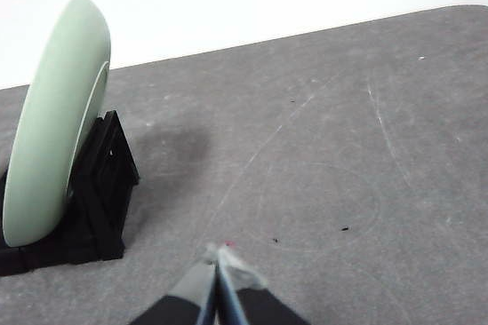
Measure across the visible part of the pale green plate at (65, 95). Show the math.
True size ≈ 17.5 cm
Opposite edges: (12, 246), (96, 8)
Size in the image = √((96 − 12)² + (246 − 8)²) = 252 px
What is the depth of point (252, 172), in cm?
38.0
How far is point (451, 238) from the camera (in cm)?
27.3
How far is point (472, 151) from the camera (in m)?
0.347
